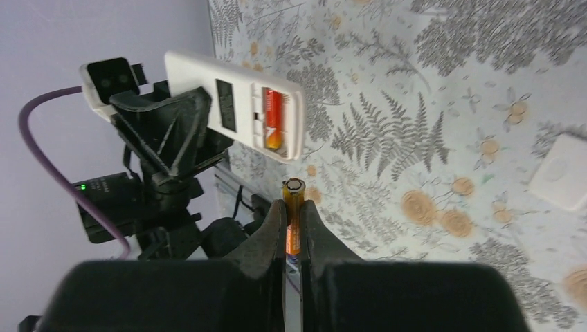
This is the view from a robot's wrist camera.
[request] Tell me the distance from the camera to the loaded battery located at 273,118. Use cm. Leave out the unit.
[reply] 19.2
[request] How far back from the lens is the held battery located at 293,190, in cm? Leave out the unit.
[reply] 13.3
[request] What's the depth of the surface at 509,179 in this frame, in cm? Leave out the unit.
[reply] 24.0
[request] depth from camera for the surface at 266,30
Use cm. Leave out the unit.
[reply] 44.1
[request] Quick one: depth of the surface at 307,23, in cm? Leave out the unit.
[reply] 37.2
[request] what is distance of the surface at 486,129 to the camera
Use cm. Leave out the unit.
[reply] 24.3
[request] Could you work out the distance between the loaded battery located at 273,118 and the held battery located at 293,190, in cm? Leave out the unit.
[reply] 7.4
